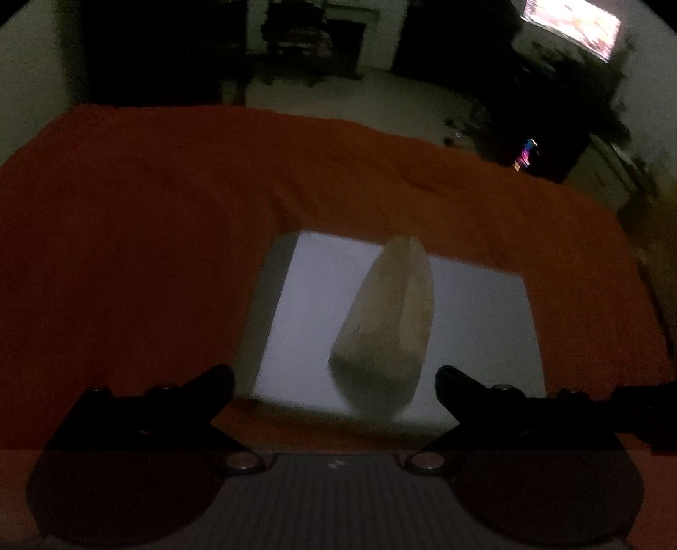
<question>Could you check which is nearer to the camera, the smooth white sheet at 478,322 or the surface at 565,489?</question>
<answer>the surface at 565,489</answer>
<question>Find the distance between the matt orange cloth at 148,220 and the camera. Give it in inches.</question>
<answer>15.8 inches</answer>
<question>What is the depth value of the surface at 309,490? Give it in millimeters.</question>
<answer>51 millimeters</answer>
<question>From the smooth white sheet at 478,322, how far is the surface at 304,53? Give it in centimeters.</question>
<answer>259.1 centimeters</answer>
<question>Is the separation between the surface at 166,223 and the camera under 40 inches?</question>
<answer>yes</answer>
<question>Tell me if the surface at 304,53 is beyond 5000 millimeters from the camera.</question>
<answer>no</answer>
